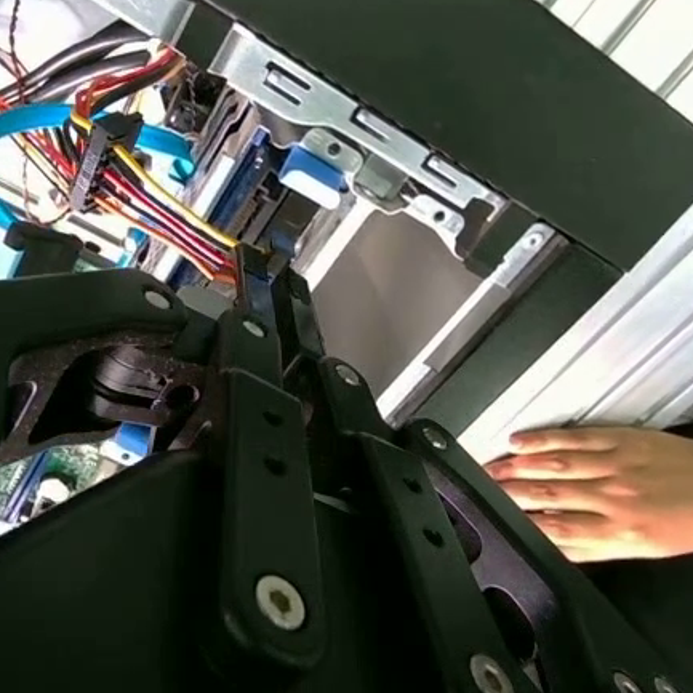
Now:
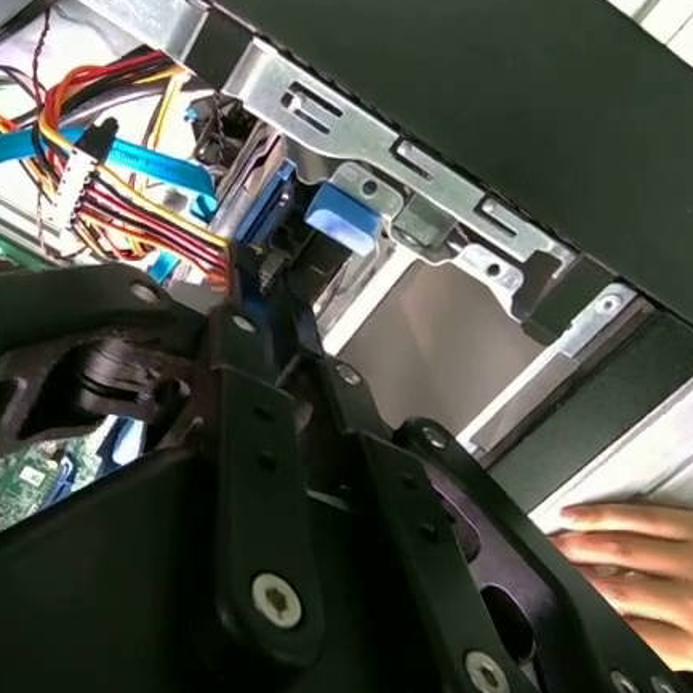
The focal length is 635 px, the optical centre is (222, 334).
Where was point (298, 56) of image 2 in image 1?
[272, 39]
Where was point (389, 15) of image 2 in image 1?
[348, 4]
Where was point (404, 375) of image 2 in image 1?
[365, 317]
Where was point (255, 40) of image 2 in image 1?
[235, 26]
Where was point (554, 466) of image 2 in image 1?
[494, 380]
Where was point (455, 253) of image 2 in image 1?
[407, 203]
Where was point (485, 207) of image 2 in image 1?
[431, 163]
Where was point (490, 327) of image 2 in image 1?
[436, 265]
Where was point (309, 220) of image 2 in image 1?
[283, 180]
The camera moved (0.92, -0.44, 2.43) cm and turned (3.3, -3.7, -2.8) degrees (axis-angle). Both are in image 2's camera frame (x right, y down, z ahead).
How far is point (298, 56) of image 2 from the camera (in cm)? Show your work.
Same point in image 1: (272, 39)
Lens distortion: small
Without the rotation = (272, 39) rotated by (-3.3, 3.7, 2.8) degrees = (325, 84)
Shift in y = 84 - 56 = 28 px
Pixels from centre = 84 - 334 = -250 px
Depth = (focal length * move down - pixels from centre * move ahead) / shift = (635 * (-0.44) - (-250) * 2.43) / 28 = (-279.4 - (-607.5)) / 28 = 328.1 / 28 = 11.7 cm
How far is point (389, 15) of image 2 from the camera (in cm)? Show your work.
Same point in image 1: (348, 4)
Lens distortion: small
Without the rotation = (348, 4) rotated by (-3.3, 3.7, 2.8) degrees = (402, 52)
Shift in y = 52 - 15 = 37 px
Pixels from centre = 52 - 334 = -282 px
Depth = (focal length * move down - pixels from centre * move ahead) / shift = (635 * (-0.44) - (-282) * 2.43) / 37 = (-279.4 - (-685.26)) / 37 = 405.86 / 37 = 11.0 cm
